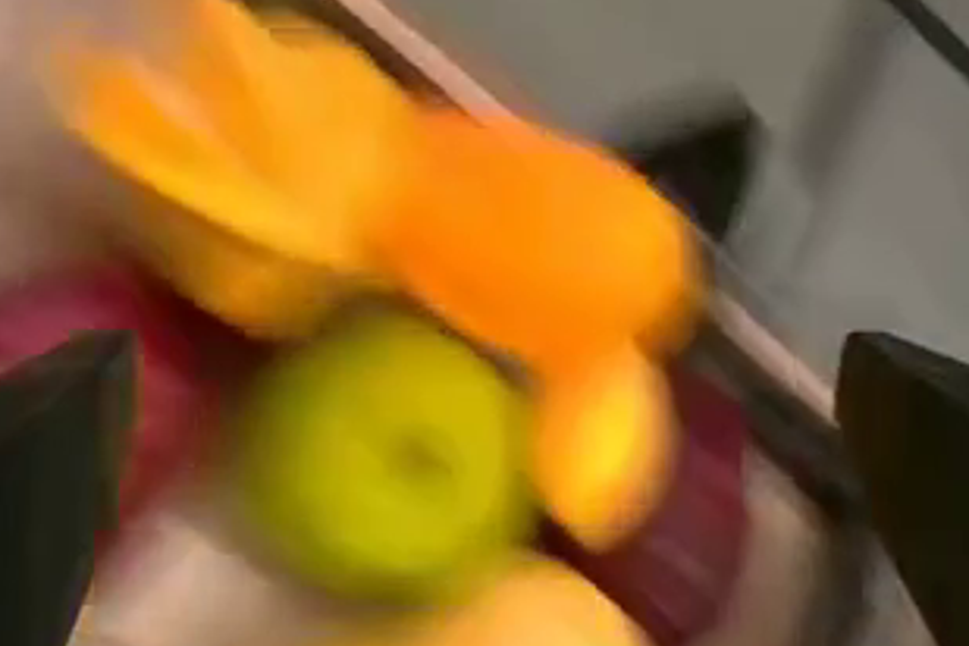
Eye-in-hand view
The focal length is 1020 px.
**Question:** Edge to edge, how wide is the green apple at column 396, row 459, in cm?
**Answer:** About 7.2cm.

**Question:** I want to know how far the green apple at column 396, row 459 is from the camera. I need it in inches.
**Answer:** About 9.4in.

